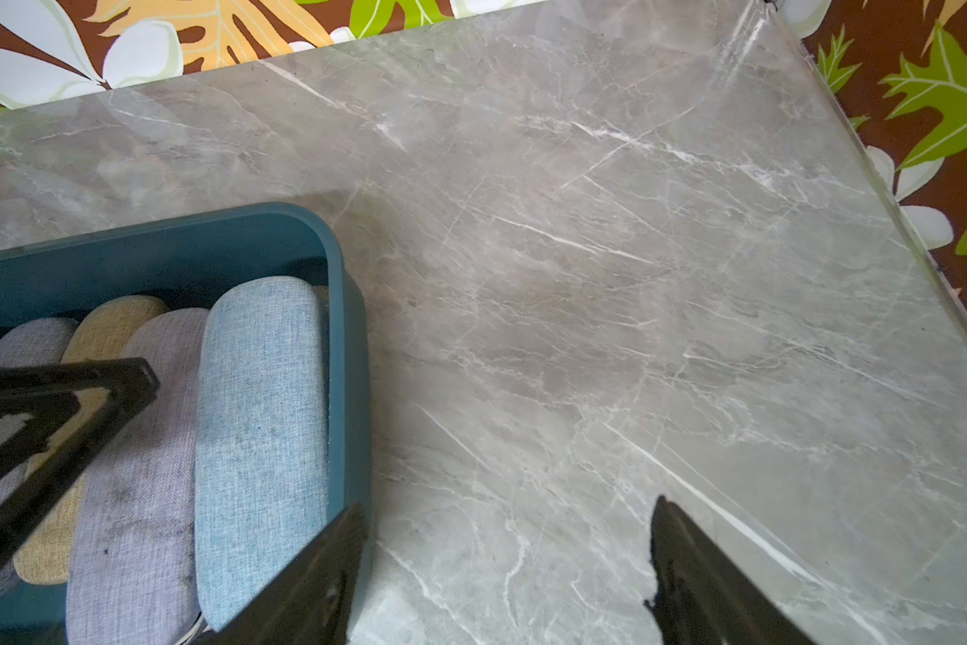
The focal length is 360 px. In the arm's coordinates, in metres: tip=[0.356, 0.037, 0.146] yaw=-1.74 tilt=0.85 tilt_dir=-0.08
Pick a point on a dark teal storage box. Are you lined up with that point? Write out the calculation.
Dark teal storage box: at (181, 260)
Spot straight below the gripper: (521, 500)
Gap right in the image ≈ -0.221 m
Gap up in the image ≈ 0.133 m
Image right, in the arm's axes = (cos(yaw), sin(yaw)) = (cos(-1.74), sin(-1.74)) = (-0.168, -0.986)
Image up, in the arm's axes = (-sin(yaw), cos(yaw)) = (0.986, -0.168)
Move = gap right × image right + gap up × image up = -0.221 × (-0.168, -0.986) + 0.133 × (0.986, -0.168) = (0.168, 0.196) m
Goal = tip + move = (0.356, 0.037) + (0.168, 0.196) = (0.524, 0.233) m
Length of the move = √(0.168² + 0.196²) = 0.258 m
Lined up (within 0.02 m)? 0.258 ≥ 0.02, so no
